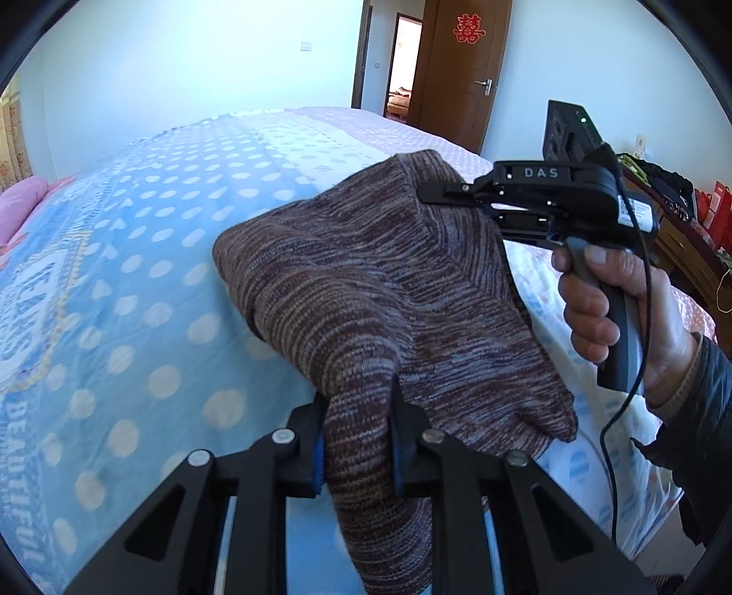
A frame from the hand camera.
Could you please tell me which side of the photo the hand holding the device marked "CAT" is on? The hand is on the right side, but the device it holds is marked "DAS" rather than "CAT".
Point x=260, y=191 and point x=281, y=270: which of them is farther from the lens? point x=260, y=191
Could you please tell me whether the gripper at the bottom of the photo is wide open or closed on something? It is closed on part of the knitted fabric.
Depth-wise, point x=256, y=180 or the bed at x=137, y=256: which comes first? the bed at x=137, y=256
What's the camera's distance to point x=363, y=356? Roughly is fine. 10 cm
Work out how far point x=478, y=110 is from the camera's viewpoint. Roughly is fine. 172 cm
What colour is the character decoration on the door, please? The decoration on the door is red.
